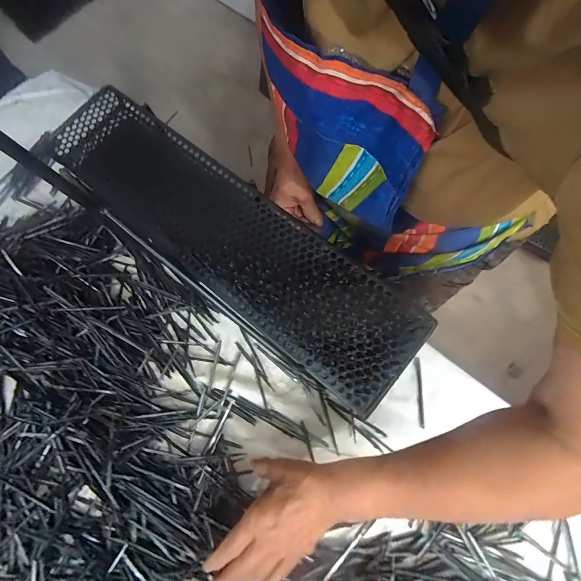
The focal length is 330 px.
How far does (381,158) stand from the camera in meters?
0.278

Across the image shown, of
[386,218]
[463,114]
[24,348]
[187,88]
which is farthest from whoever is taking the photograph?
[187,88]

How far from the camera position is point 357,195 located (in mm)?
323

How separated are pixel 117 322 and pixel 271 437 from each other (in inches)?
10.63

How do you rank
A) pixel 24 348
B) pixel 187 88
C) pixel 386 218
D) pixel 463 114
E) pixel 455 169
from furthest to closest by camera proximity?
pixel 187 88 > pixel 24 348 > pixel 386 218 > pixel 455 169 > pixel 463 114

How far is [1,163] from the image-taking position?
626mm

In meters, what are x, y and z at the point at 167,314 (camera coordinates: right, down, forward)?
(-0.184, 0.035, 0.491)

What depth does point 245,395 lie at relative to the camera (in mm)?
453

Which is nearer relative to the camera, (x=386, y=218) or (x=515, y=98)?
(x=515, y=98)

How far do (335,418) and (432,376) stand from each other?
14.6 centimetres

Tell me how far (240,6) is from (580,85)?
1.714 m

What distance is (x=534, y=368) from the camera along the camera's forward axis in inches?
35.62

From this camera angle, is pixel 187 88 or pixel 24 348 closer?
pixel 24 348

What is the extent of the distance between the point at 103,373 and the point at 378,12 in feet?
1.591

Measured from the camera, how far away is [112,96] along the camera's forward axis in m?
0.514

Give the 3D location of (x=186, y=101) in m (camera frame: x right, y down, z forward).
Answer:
(-0.408, -0.746, 1.291)

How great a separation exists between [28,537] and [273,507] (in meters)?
0.353

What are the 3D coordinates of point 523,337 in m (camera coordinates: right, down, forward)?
(0.678, 0.136, 0.953)

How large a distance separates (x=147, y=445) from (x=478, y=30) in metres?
0.519

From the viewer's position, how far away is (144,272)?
51.6cm

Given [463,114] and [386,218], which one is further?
[386,218]

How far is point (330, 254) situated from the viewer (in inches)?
16.53

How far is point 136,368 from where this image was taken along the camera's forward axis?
0.460 metres
